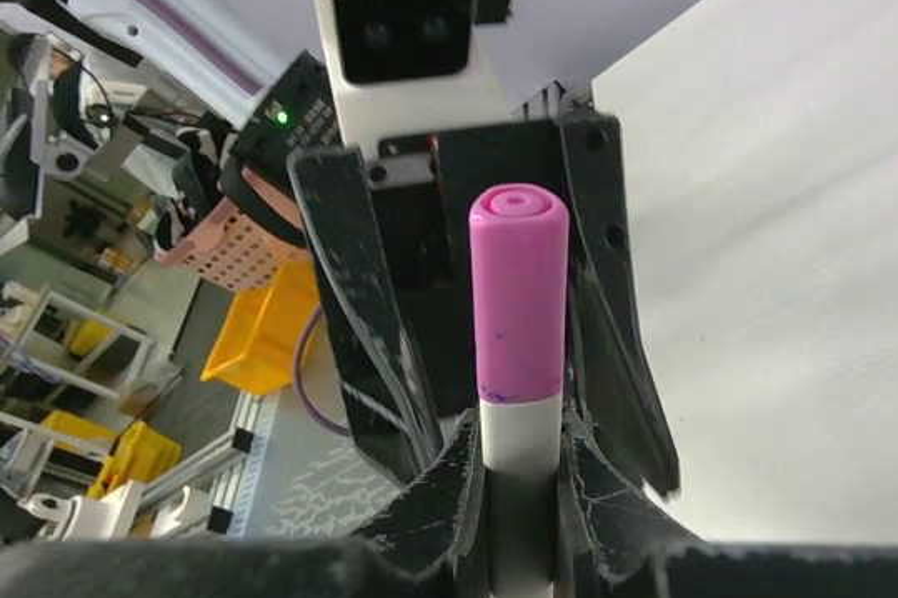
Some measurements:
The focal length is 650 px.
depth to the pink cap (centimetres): 8
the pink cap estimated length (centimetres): 3
